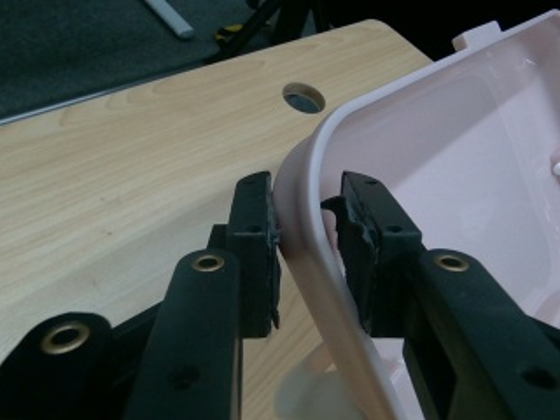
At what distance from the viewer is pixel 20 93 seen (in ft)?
3.546

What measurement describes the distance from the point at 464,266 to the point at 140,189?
0.871 feet

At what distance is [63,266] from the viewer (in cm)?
24.8

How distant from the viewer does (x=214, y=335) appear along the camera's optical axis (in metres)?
0.057

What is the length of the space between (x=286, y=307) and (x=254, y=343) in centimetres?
3.6

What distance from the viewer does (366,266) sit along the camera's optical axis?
0.087m

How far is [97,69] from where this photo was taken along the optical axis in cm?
121.2

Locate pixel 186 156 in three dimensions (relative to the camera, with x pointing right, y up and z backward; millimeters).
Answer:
(-81, 46, -326)

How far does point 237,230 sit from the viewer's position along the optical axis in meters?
0.084

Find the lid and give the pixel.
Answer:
(469, 175)

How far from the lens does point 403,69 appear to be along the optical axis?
0.505 metres

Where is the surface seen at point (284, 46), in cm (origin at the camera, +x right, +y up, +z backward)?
(0.5, 19.8, -45.8)

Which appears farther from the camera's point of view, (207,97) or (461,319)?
(207,97)

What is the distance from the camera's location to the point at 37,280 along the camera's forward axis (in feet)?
0.783

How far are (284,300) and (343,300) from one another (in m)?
0.189

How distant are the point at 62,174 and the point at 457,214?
0.899 feet

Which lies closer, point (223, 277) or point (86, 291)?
point (223, 277)

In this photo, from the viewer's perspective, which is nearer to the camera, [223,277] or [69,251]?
[223,277]
